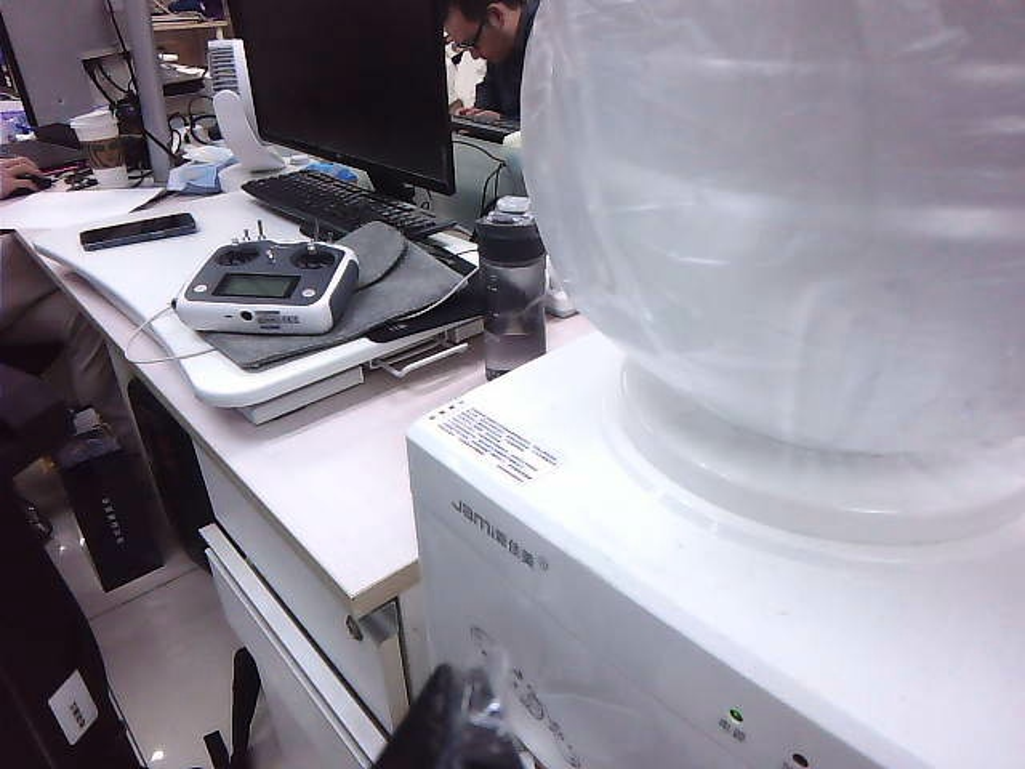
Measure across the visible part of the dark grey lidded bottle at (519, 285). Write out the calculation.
Real size ~ 6.3 cm
Edges: (486, 288), (546, 284)
Size in pixels = sqrt((546 - 486)**2 + (288 - 284)**2) = 60 px
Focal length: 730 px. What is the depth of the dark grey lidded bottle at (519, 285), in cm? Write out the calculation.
Depth = focal length * real size / size in pixels = 730 * 6.3 / 60 = 76.7 cm
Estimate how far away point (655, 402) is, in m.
0.344
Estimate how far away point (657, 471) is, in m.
0.327
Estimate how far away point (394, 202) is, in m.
1.163
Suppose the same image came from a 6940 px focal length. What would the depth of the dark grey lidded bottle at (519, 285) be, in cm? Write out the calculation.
Depth = focal length * real size / size in pixels = 6940 * 6.3 / 60 = 728.7 cm
